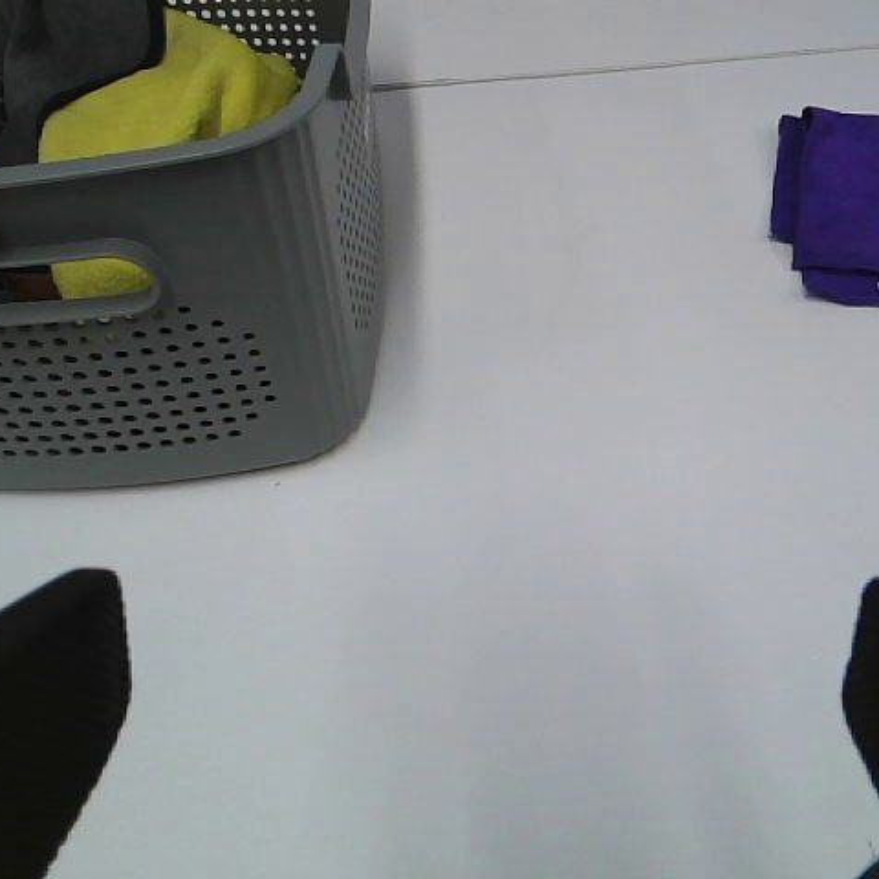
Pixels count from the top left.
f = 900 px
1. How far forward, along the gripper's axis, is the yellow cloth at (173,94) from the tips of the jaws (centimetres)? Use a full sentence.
The forward offset of the yellow cloth at (173,94) from the gripper's fingertips along the gripper's axis is 39.4 centimetres.
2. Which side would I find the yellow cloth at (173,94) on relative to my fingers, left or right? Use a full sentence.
In the photo, the yellow cloth at (173,94) is found to the left of the gripper.
